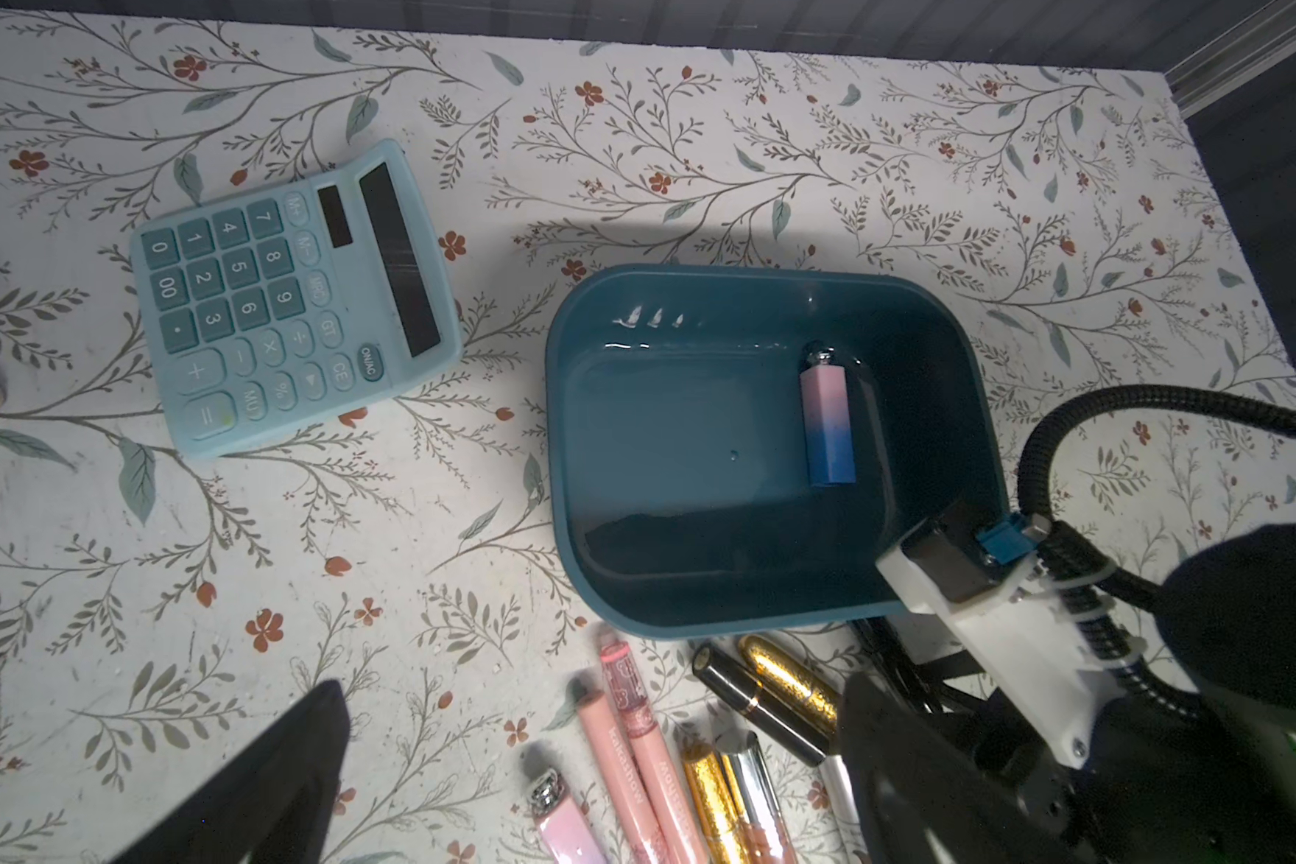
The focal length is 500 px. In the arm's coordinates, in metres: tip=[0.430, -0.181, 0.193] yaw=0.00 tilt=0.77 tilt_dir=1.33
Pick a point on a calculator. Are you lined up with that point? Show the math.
Calculator: pixel (297, 303)
Where the gripper would land if lowered vertically: (514, 619)
Error right in the image ≈ -0.115 m
Error up in the image ≈ 0.143 m
Image right, in the arm's axes = (cos(yaw), sin(yaw)) = (cos(0.00), sin(0.00)) = (1.000, 0.000)
Image up, in the arm's axes = (-sin(yaw), cos(yaw)) = (0.000, 1.000)
Move = error right * image right + error up * image up = -0.115 * (1.000, 0.000) + 0.143 * (0.000, 1.000) = (-0.115, 0.143) m
New position = tip + move = (0.430, -0.181) + (-0.115, 0.143) = (0.315, -0.038) m
Length of the move = sqrt((-0.115)^2 + 0.143^2) = 0.184 m
Lined up (within 0.02 m)? 0.184 >= 0.02, so no
